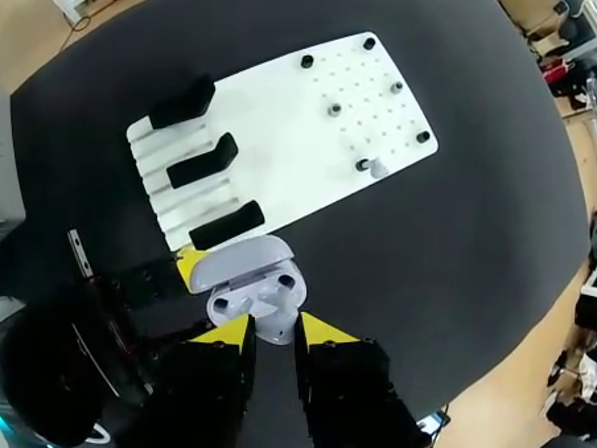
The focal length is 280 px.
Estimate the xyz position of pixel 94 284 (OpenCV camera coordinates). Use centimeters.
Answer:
(-11.1, 3.4, 12.1)

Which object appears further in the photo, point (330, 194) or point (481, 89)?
point (481, 89)

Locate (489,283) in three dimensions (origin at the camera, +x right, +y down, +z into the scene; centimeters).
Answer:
(24.4, 7.7, 29.1)

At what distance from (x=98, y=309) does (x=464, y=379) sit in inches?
16.48

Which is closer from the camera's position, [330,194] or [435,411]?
[330,194]

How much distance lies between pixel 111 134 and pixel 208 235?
6.42 inches

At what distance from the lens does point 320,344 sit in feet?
0.275

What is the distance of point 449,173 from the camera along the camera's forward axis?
0.280 m

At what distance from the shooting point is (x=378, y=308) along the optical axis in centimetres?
27.4

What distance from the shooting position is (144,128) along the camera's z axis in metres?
0.235

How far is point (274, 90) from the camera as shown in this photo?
251mm

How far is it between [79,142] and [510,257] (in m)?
0.551

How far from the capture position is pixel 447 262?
28.2 cm

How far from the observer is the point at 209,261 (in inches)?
4.82

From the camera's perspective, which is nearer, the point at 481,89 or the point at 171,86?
the point at 171,86

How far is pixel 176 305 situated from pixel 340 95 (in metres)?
0.266

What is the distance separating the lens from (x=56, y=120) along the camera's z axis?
22.7 cm
